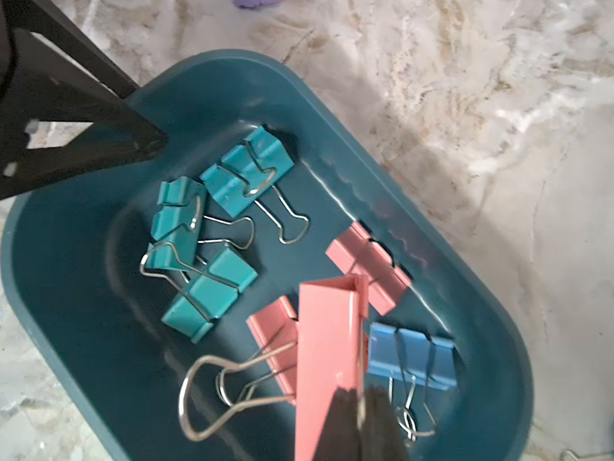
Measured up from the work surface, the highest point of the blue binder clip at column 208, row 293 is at 23 millimeters.
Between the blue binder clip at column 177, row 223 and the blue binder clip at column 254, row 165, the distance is 55 millimeters.
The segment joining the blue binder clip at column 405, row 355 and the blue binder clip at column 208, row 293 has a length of 120 millimeters.
